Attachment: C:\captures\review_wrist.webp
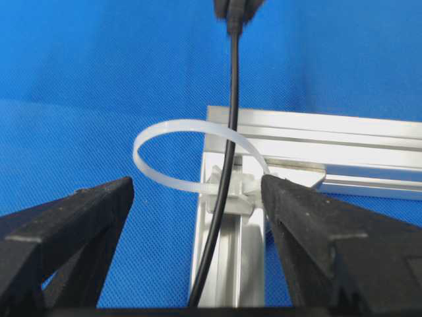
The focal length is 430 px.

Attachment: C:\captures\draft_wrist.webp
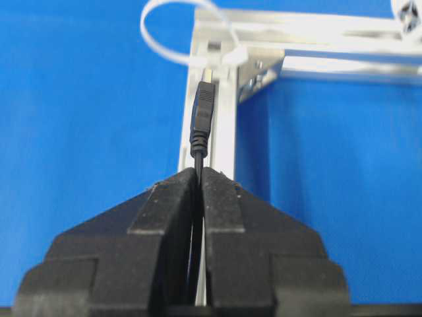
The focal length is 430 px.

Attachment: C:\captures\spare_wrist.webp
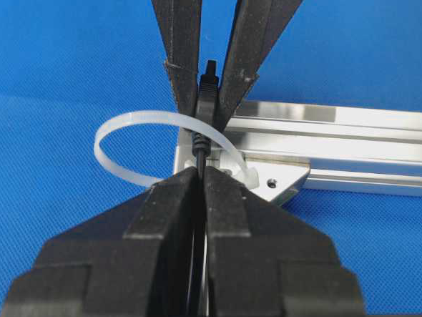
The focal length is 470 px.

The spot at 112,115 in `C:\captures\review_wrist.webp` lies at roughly 247 mm from the camera.
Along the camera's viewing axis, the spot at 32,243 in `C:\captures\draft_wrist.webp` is 227 mm out.
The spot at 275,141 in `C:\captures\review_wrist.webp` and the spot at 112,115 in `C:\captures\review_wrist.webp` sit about 99 mm from each other.
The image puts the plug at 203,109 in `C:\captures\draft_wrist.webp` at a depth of 170 mm.
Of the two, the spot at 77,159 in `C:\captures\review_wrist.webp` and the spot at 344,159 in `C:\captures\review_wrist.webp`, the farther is the spot at 77,159 in `C:\captures\review_wrist.webp`.
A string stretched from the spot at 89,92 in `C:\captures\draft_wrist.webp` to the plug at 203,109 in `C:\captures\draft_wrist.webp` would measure 135 mm.
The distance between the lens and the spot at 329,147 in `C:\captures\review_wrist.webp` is 201 mm.
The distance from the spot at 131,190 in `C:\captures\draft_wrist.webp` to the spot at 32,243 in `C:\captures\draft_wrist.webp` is 59 mm.
